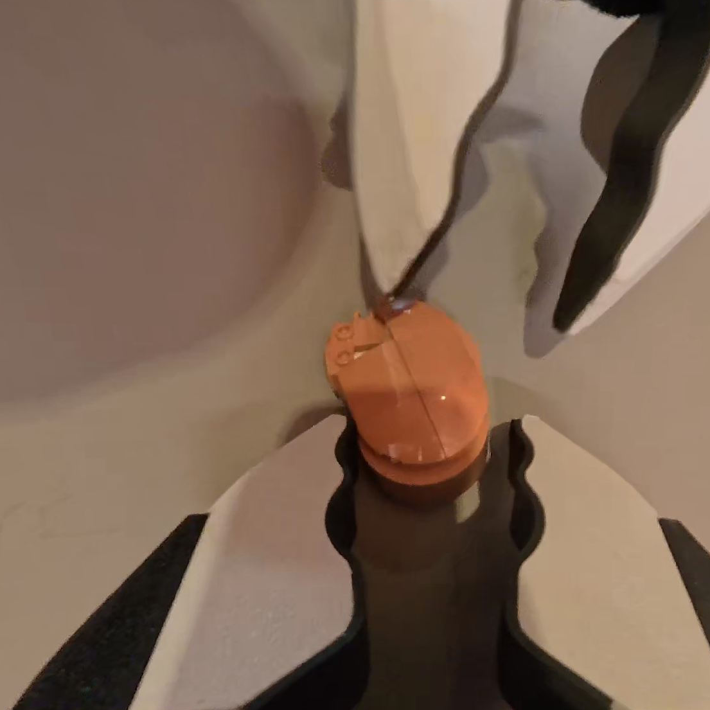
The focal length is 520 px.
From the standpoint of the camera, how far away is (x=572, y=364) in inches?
5.90

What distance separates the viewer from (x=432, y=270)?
167 millimetres

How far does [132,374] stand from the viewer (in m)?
0.16

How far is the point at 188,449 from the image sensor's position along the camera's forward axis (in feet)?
0.49

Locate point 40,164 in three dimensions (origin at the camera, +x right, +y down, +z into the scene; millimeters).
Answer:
(-94, -55, 194)

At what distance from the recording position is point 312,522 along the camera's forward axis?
89 mm

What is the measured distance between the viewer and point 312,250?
0.570 feet

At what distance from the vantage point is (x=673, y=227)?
0.10 meters

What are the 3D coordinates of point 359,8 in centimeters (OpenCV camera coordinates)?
(0.2, -5.0, 8.9)

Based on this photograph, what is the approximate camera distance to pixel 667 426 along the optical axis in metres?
0.14

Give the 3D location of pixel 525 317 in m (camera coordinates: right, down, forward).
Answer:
(0.053, -0.011, 0.158)

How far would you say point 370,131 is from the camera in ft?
0.32
